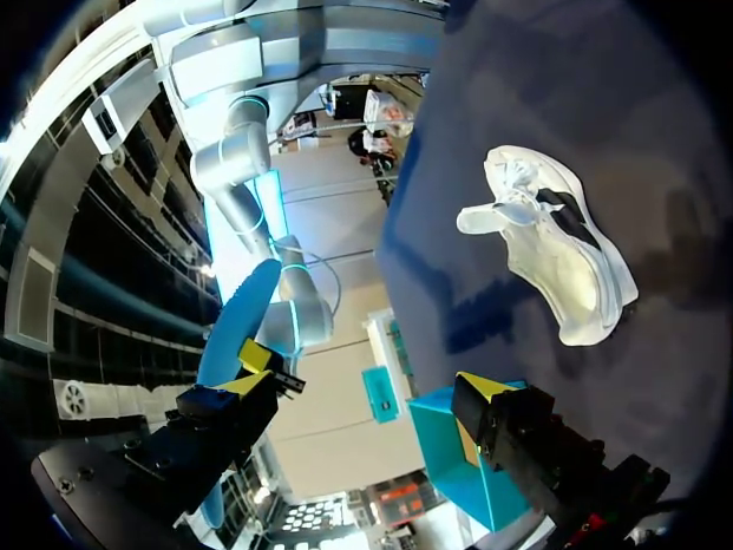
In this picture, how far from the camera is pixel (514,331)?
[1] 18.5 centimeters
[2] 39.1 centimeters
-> [2]
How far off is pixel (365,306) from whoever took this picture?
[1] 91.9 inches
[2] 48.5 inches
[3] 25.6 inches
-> [1]
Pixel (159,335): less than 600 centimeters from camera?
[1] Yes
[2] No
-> [1]
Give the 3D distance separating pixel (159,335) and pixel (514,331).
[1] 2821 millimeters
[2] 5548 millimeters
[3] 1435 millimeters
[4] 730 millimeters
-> [2]
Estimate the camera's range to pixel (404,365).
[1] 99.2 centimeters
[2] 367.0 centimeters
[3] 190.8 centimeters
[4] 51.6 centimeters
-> [3]
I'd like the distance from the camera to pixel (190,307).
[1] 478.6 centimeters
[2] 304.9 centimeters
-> [1]
